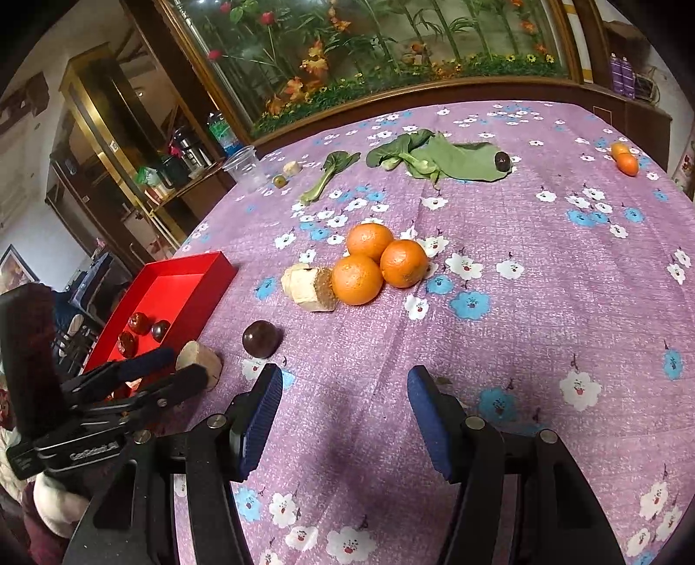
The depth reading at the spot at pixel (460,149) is 11.1 inches.
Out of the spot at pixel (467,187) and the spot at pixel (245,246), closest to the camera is the spot at pixel (467,187).
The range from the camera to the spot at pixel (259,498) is 4.8 inches.
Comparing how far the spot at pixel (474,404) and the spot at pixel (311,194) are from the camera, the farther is the spot at pixel (311,194).
